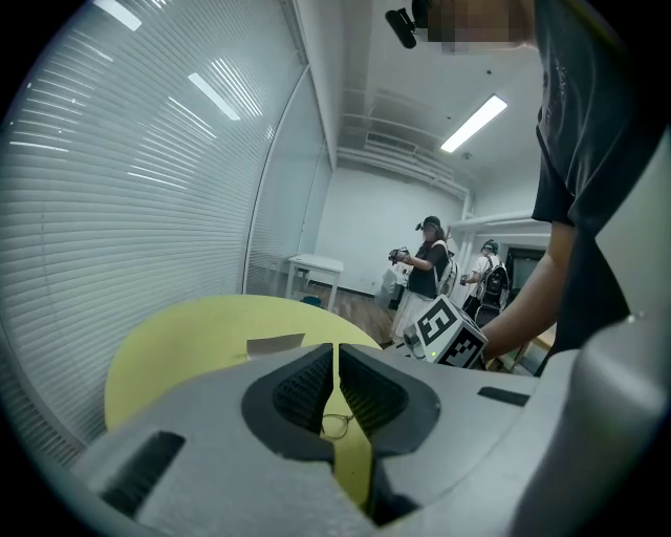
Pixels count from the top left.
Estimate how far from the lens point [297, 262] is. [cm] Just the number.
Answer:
169.1
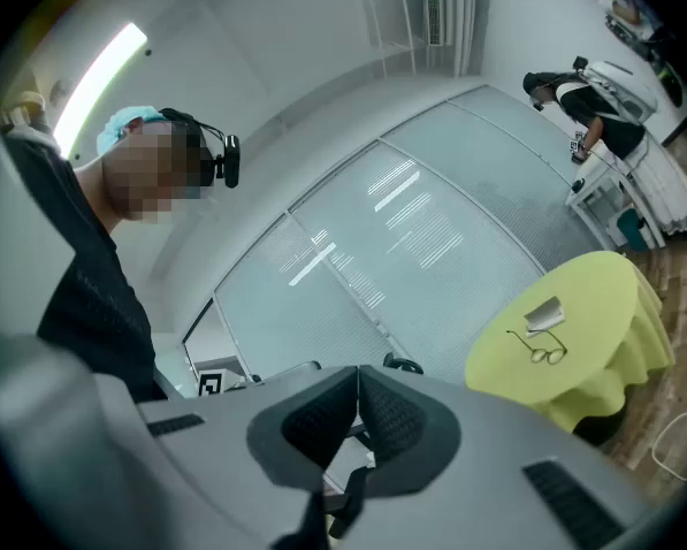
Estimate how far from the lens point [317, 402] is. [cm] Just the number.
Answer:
6.6
